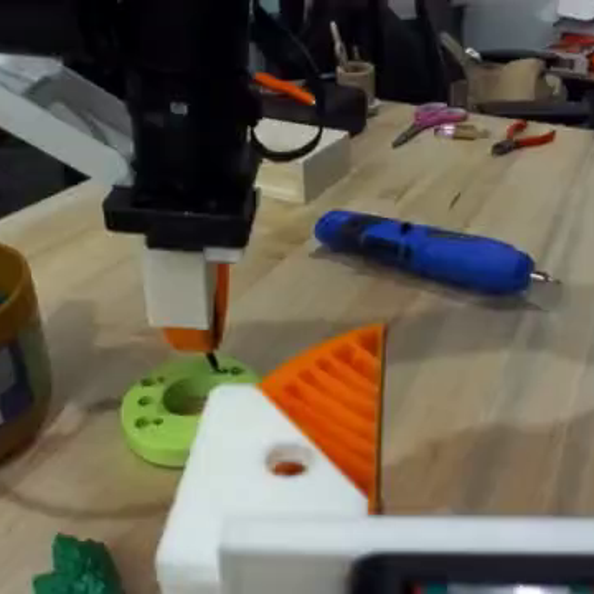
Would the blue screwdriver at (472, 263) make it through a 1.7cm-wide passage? no
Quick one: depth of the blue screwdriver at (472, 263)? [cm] 51cm
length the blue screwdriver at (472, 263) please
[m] 0.22m
